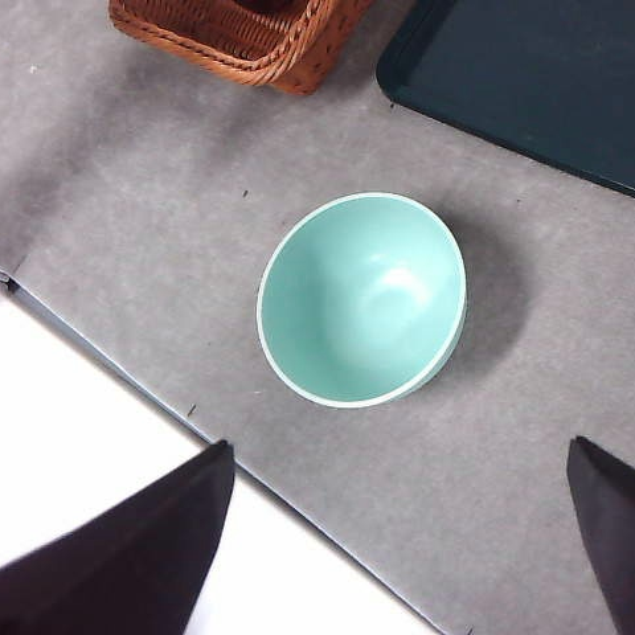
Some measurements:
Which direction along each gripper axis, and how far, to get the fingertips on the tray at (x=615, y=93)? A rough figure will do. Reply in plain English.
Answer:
It's 0.13 meters to the right, 0.07 meters up and 0.28 meters forward.
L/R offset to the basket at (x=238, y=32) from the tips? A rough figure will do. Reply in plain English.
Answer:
0.13 meters to the left or so.
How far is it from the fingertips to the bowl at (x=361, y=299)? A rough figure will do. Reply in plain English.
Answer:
It's 0.26 meters.
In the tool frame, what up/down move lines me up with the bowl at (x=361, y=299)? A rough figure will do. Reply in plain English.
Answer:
You'd move 0.05 meters down.
